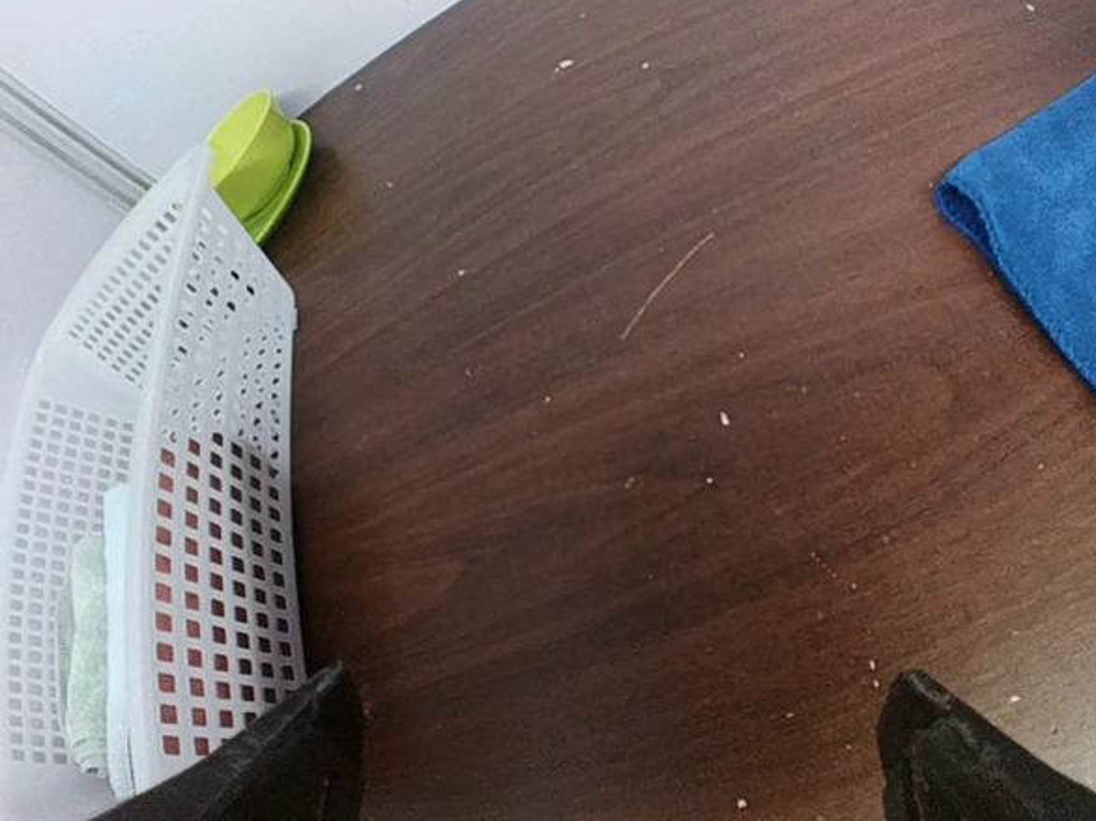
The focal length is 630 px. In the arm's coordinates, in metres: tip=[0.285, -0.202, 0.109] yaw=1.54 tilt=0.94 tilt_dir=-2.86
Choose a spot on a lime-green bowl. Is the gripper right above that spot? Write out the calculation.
Lime-green bowl: at (251, 143)
Going straight down, the gripper lands at: (744, 695)
Gap right in the image ≈ -0.289 m
Gap up in the image ≈ 0.316 m
Image right, in the arm's axes = (cos(yaw), sin(yaw)) = (cos(1.54), sin(1.54)) = (0.031, 1.000)
Image up, in the arm's axes = (-sin(yaw), cos(yaw)) = (-1.000, 0.031)
Move = gap right · image right + gap up · image up = -0.289 · (0.031, 1.000) + 0.316 · (-1.000, 0.031) = (-0.325, -0.279) m
Goal = tip + move = (0.285, -0.202) + (-0.325, -0.279) = (-0.040, -0.481) m
Distance to move = √((-0.325)² + (-0.279)²) = 0.428 m
Lined up (within 0.02 m)? 0.428 ≥ 0.02, so no
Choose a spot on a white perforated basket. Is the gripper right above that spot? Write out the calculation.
White perforated basket: at (159, 380)
Going straight down, the gripper lands at: (744, 695)
Gap right in the image ≈ -0.182 m
Gap up in the image ≈ 0.093 m
Image right, in the arm's axes = (cos(yaw), sin(yaw)) = (cos(1.54), sin(1.54)) = (0.031, 1.000)
Image up, in the arm's axes = (-sin(yaw), cos(yaw)) = (-1.000, 0.031)
Move = gap right · image right + gap up · image up = -0.182 · (0.031, 1.000) + 0.093 · (-1.000, 0.031) = (-0.099, -0.179) m
Goal = tip + move = (0.285, -0.202) + (-0.099, -0.179) = (0.186, -0.381) m
Distance to move = √((-0.099)² + (-0.179)²) = 0.205 m
Lined up (within 0.02 m)? 0.205 ≥ 0.02, so no
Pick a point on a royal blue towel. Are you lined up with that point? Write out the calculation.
Royal blue towel: at (1078, 204)
Going straight down, the gripper lands at: (744, 695)
Gap right in the image ≈ 0.142 m
Gap up in the image ≈ 0.146 m
Image right, in the arm's axes = (cos(yaw), sin(yaw)) = (cos(1.54), sin(1.54)) = (0.031, 1.000)
Image up, in the arm's axes = (-sin(yaw), cos(yaw)) = (-1.000, 0.031)
Move = gap right · image right + gap up · image up = 0.142 · (0.031, 1.000) + 0.146 · (-1.000, 0.031) = (-0.142, 0.147) m
Goal = tip + move = (0.285, -0.202) + (-0.142, 0.147) = (0.143, -0.055) m
Distance to move = √((-0.142)² + 0.147²) = 0.204 m
Lined up (within 0.02 m)? 0.204 ≥ 0.02, so no
